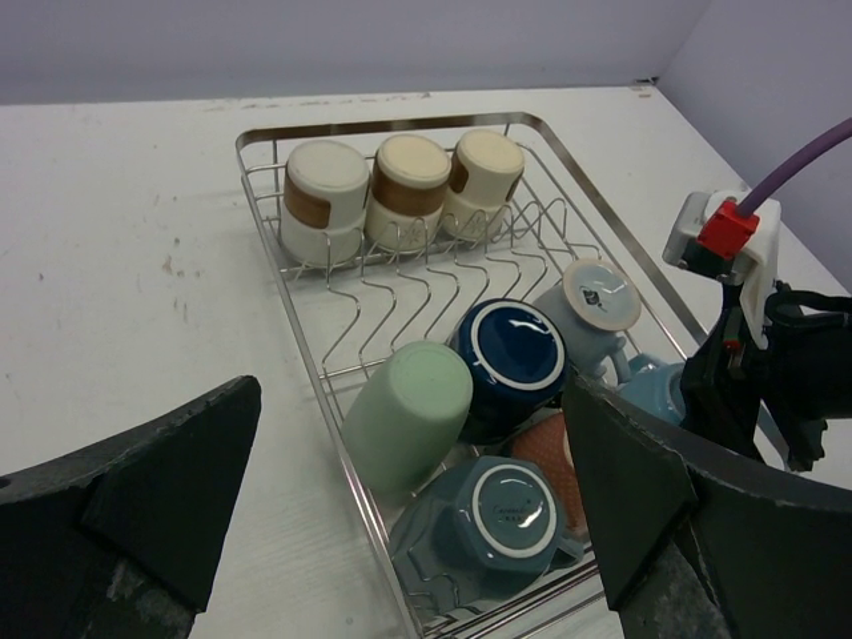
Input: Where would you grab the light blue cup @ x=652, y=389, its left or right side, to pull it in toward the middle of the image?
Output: left
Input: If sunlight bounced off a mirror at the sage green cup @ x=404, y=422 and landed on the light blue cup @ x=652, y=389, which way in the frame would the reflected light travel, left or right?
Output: right
